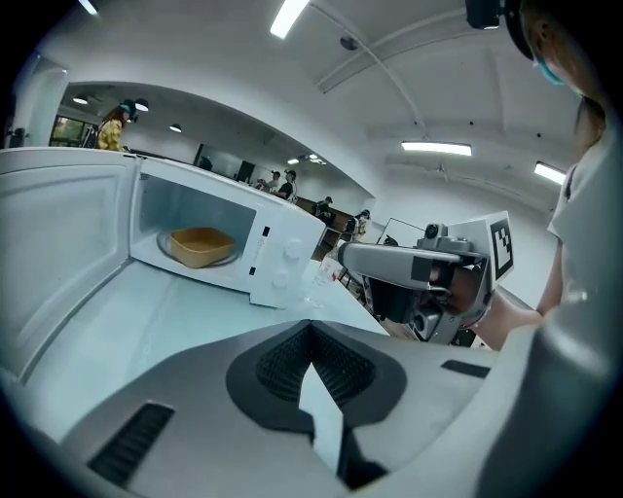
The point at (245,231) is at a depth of 20.4 inches.
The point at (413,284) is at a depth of 4.0 inches.
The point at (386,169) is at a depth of 142.9 inches.
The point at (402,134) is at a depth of 90.9 inches.
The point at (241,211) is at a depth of 19.3 inches.
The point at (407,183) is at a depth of 127.5 inches.
